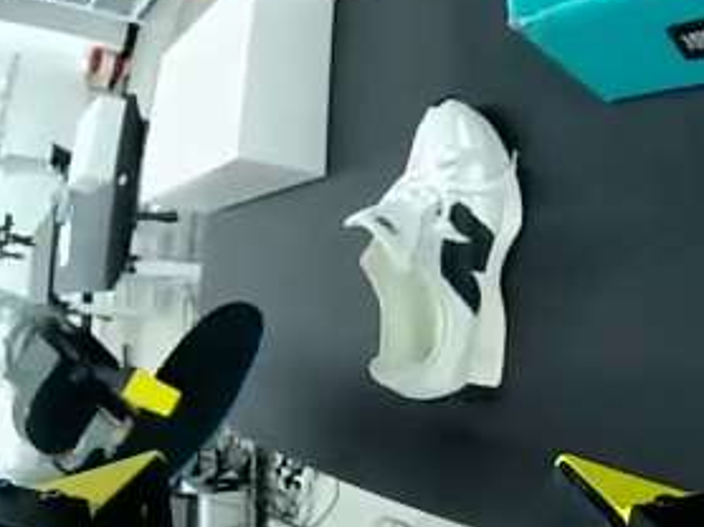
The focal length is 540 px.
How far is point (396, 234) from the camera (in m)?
0.43
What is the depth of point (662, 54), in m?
0.33
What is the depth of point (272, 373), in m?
0.80
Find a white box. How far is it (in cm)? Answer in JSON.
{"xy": [244, 82], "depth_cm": 64.5}
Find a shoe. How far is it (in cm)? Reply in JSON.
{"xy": [446, 221], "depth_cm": 46.6}
